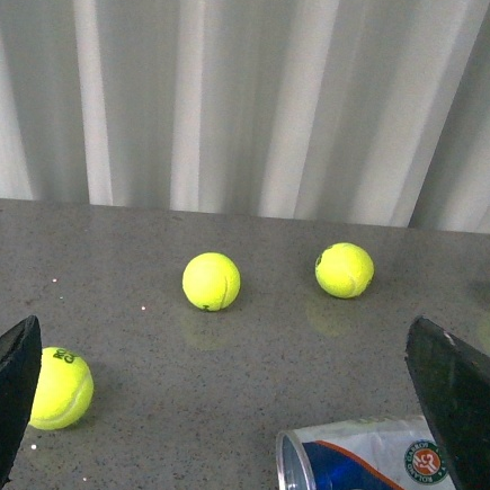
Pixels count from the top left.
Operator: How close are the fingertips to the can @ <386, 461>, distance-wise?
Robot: 24.3 cm
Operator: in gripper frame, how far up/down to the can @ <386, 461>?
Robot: 18.9 cm down
